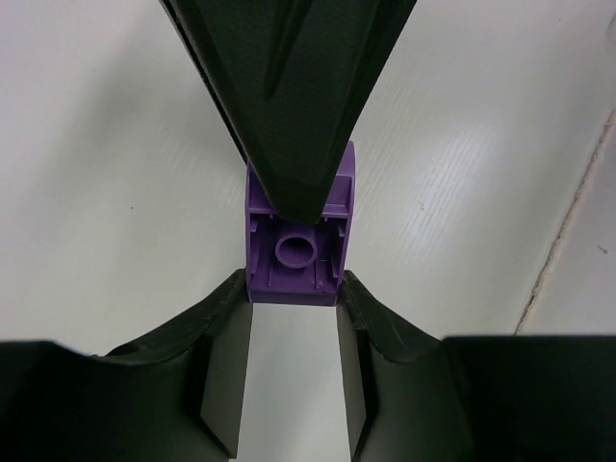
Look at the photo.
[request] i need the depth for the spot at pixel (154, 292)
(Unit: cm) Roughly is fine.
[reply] The spot at pixel (154, 292) sits about 29cm away.
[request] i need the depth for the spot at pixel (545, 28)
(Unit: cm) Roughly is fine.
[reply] The spot at pixel (545, 28) sits about 32cm away.
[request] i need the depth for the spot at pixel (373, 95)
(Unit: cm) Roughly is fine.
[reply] The spot at pixel (373, 95) sits about 30cm away.
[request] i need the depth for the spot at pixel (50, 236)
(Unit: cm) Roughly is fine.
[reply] The spot at pixel (50, 236) sits about 28cm away.
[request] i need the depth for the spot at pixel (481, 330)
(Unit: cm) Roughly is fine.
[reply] The spot at pixel (481, 330) sits about 32cm away.
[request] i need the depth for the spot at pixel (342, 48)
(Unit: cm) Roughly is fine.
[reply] The spot at pixel (342, 48) sits about 9cm away.
